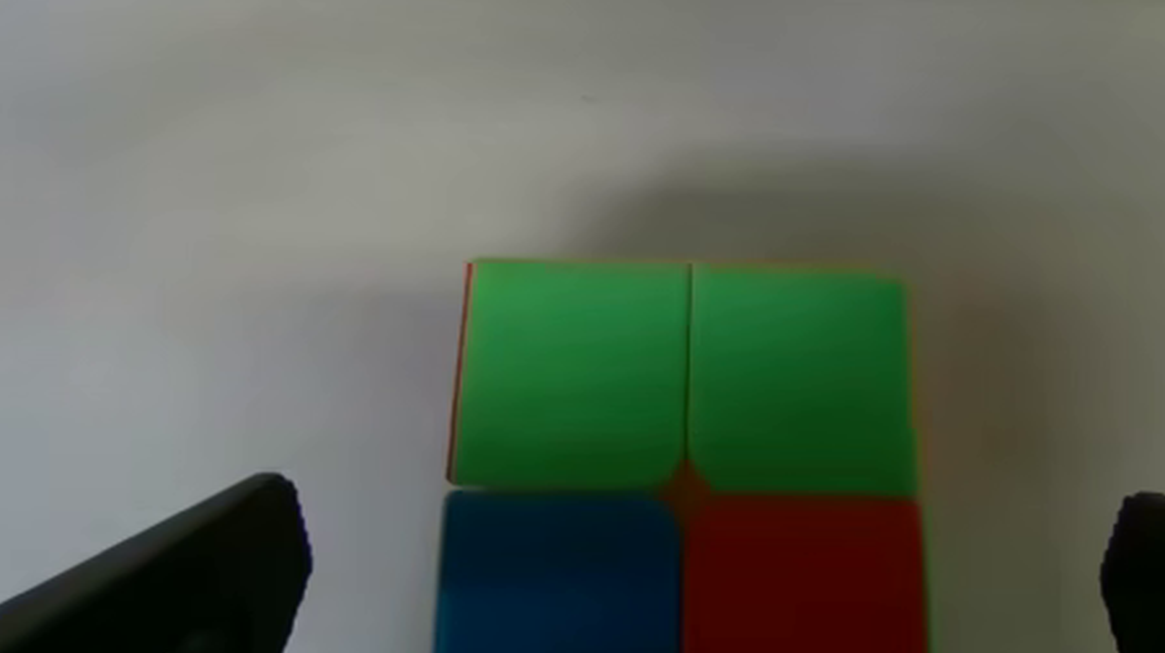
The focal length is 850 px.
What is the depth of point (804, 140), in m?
0.17
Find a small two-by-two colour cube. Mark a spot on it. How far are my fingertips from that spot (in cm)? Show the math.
Where the fingertips would meet: at (708, 500), depth: about 9.9 cm
Small two-by-two colour cube: at (685, 540), depth: about 9.9 cm
Ahead = object depth - fingertip depth = 9.9 - 9.9 = 0.0 cm
Right of the fingertips: about -0.3 cm
Down from the fingertips: about 0.5 cm
Straight-line distance = sqrt(ahead^2 + right^2 + down^2) = sqrt(0.0^2 + (-0.3)^2 + 0.5^2) = 0.6 cm
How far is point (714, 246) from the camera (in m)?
0.16
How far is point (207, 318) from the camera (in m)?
0.16
